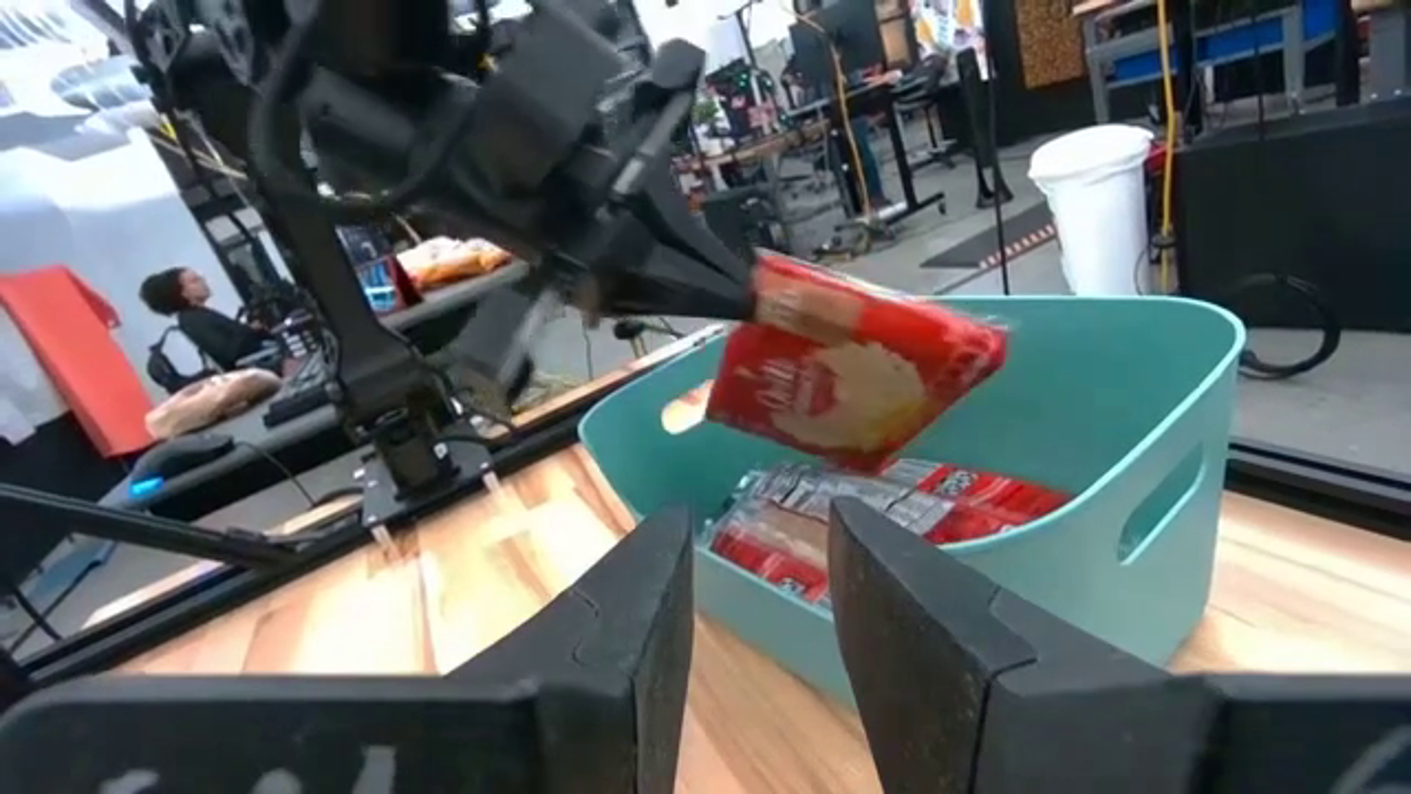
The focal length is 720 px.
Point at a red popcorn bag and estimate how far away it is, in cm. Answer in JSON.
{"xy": [854, 360], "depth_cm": 29.9}
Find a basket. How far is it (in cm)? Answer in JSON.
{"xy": [1099, 415], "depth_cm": 31.4}
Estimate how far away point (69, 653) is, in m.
0.577
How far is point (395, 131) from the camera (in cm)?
28.1
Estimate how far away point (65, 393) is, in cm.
376.7
